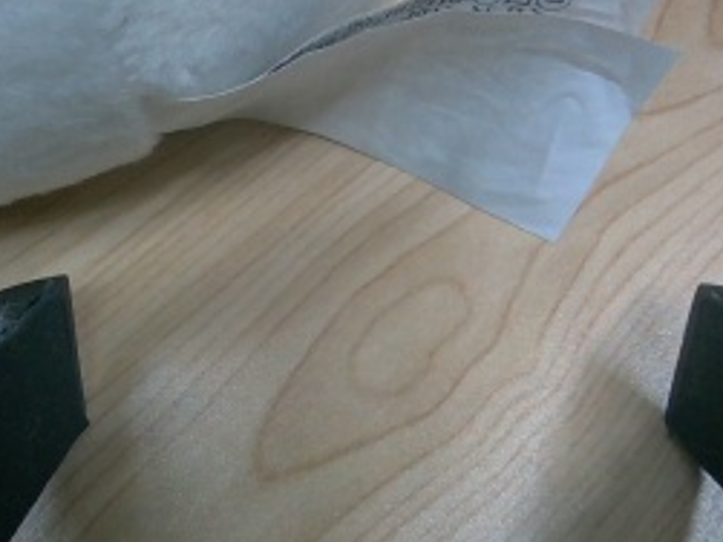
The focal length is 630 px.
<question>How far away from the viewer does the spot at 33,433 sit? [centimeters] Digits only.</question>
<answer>7.1</answer>
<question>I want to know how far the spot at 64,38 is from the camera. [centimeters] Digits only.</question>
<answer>6.9</answer>
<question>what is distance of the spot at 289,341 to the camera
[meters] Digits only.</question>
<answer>0.102</answer>
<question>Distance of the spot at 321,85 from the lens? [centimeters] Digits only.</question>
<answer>10.5</answer>
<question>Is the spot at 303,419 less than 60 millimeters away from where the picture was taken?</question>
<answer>No.</answer>
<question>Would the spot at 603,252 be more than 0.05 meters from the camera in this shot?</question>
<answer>Yes.</answer>
